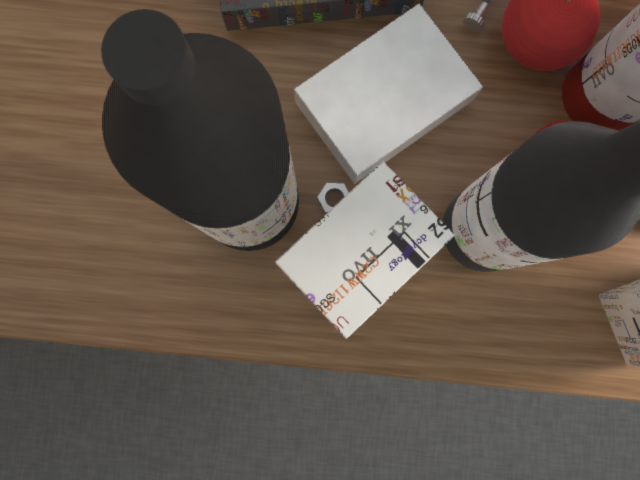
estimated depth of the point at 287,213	44.0 cm
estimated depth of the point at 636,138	24.1 cm
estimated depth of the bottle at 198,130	24.2 cm
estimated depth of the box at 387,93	49.0 cm
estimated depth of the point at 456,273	50.9 cm
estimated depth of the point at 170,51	20.7 cm
